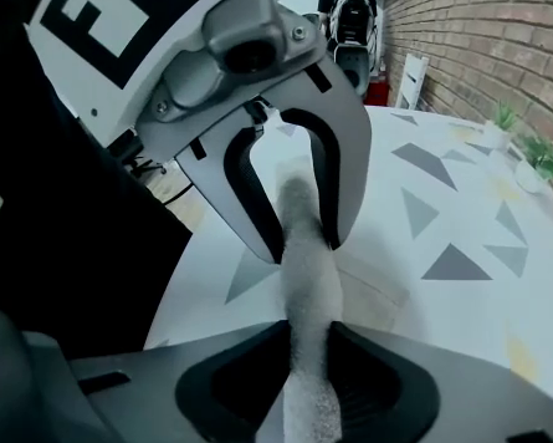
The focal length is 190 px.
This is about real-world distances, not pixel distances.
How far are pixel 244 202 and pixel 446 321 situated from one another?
0.585 ft

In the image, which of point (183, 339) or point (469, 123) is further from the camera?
point (469, 123)

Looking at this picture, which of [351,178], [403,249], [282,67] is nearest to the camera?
[282,67]

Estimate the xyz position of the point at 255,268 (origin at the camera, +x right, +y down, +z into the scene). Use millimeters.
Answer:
(-21, 44, 177)

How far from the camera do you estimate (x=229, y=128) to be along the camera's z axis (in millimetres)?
91

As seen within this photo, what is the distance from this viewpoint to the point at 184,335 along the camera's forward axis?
0.148 m

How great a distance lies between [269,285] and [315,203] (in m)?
0.082

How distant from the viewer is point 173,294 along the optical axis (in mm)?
179

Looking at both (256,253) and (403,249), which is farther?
(403,249)

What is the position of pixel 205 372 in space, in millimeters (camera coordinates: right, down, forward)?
(-24, 46, 49)

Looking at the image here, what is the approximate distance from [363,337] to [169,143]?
136mm

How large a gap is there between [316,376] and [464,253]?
18.1cm

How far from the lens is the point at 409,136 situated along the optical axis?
0.281 m

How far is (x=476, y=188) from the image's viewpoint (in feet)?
0.569

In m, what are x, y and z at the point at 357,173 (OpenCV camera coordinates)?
(0.044, -0.028, 0.098)

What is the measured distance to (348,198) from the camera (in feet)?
0.345

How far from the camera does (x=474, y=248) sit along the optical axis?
0.128m

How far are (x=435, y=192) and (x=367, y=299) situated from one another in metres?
0.172

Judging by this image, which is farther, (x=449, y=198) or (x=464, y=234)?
(x=449, y=198)

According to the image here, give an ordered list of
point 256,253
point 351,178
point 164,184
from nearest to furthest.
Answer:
point 351,178, point 256,253, point 164,184

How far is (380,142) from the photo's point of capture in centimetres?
27.8

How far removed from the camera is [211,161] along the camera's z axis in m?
0.099

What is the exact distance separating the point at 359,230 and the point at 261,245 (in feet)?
0.351
